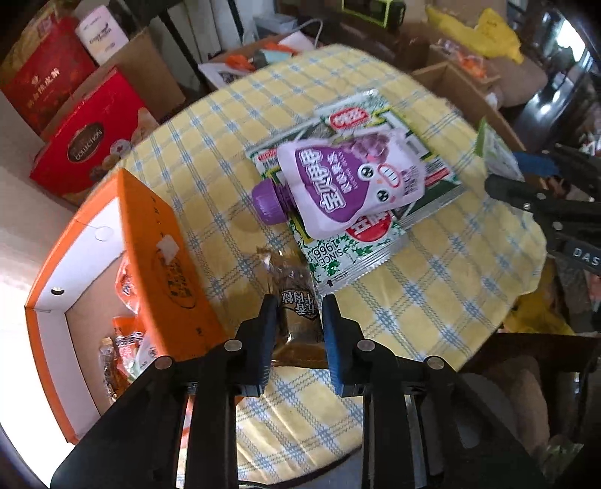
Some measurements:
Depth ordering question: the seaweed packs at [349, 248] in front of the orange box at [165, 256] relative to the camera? No
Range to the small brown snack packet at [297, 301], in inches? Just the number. 4.6
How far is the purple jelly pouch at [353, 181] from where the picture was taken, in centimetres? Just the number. 15.0
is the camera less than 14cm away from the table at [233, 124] No
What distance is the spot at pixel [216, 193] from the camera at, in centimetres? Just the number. 19.7
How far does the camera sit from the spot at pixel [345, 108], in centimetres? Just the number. 19.9
